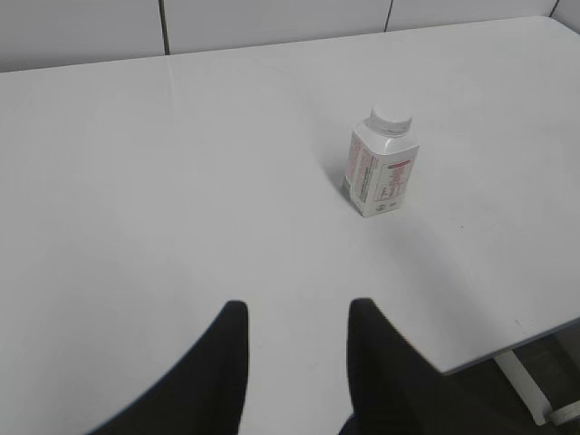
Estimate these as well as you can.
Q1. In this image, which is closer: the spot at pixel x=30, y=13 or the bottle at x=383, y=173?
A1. bottle at x=383, y=173

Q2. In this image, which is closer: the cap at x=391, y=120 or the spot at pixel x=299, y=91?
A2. cap at x=391, y=120

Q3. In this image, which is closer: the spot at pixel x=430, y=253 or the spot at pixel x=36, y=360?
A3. spot at pixel x=36, y=360

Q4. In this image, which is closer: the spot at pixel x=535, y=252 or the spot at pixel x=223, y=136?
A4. spot at pixel x=535, y=252

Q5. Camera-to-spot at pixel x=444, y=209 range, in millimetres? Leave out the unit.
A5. 467

